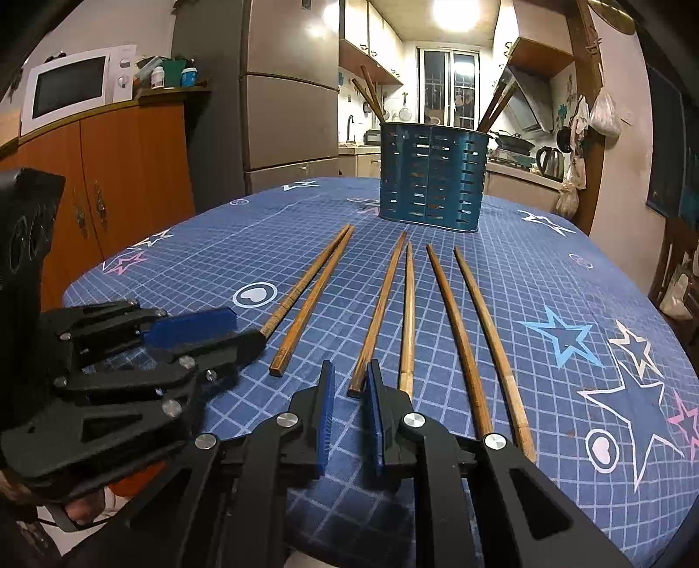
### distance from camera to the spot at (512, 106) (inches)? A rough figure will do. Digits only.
66

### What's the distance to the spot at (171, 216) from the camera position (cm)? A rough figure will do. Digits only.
77

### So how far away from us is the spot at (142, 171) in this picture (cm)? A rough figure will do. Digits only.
60

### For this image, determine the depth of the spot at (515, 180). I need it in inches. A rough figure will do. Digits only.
46

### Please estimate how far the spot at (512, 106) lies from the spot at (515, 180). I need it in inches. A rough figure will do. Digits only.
55

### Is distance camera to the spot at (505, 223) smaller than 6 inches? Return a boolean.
False

